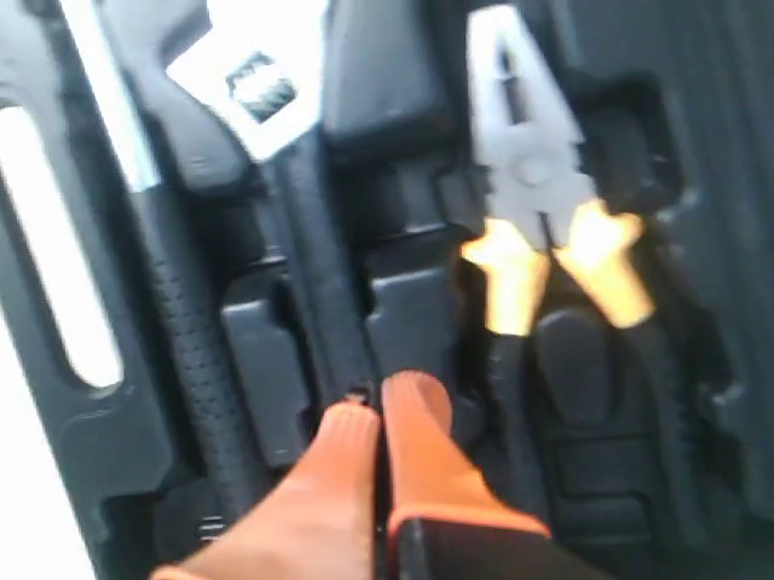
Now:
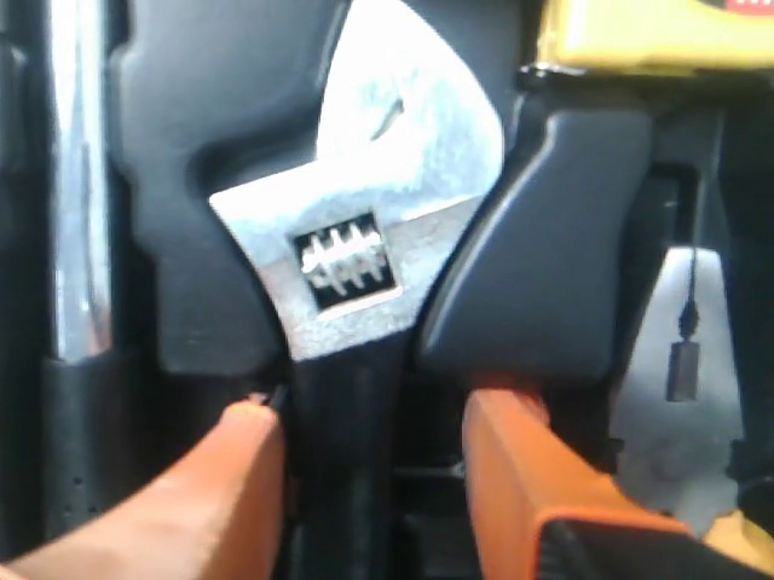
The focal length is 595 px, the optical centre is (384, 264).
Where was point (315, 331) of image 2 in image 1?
[262, 139]
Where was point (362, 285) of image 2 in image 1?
[278, 100]
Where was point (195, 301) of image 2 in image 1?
[188, 141]
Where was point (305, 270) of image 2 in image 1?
[241, 100]
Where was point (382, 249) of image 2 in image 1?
[279, 74]
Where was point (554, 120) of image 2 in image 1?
out of view
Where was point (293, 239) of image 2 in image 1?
[229, 83]
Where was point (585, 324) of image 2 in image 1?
[423, 80]
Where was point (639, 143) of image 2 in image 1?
out of view
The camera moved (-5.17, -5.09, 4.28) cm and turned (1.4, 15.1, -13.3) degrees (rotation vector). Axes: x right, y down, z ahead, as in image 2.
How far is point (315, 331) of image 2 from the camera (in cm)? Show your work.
In image 1: (262, 139)
Lens distortion: small
Corrected for the turn = (262, 139) rotated by (-1.4, -15.1, 13.3) degrees = (122, 98)
Shift in y = 98 − 331 = -233 px
Pixels from centre = 98 − 264 = -166 px
Depth = (focal length × move down − pixels from centre × move ahead) / shift = (595 × (-5.09) − (-166) × 4.28) / (-233) = (-3028.55 − (-710.48)) / (-233) = -2318.07 / (-233) = 9.9 cm
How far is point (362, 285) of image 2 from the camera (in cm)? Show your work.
In image 1: (278, 100)
Lens distortion: small
Corrected for the turn = (278, 100) rotated by (-1.4, -15.1, 13.3) degrees = (151, 63)
Shift in y = 63 − 285 = -222 px
Pixels from centre = 63 − 264 = -201 px
Depth = (focal length × move down − pixels from centre × move ahead) / shift = (595 × (-5.09) − (-201) × 4.28) / (-222) = (-3028.55 − (-860.28)) / (-222) = -2168.27 / (-222) = 9.8 cm
